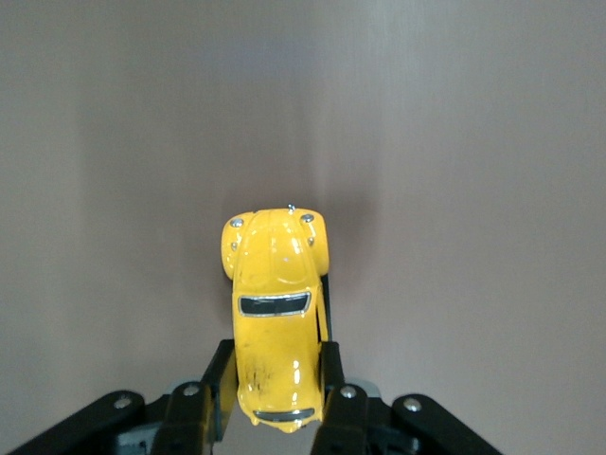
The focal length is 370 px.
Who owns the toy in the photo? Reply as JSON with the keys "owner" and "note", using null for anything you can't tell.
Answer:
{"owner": null, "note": "The photo doesn't show who owns the toy, so I can't tell."}
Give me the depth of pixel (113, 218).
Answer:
17.7 cm
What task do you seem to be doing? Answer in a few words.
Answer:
Gripping a toy car
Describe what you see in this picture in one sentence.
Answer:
A yellow toy car is positioned between two black gripper fingers above a plain grey surface.
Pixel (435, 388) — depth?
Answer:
18.4 cm
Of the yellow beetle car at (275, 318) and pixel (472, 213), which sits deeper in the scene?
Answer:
pixel (472, 213)
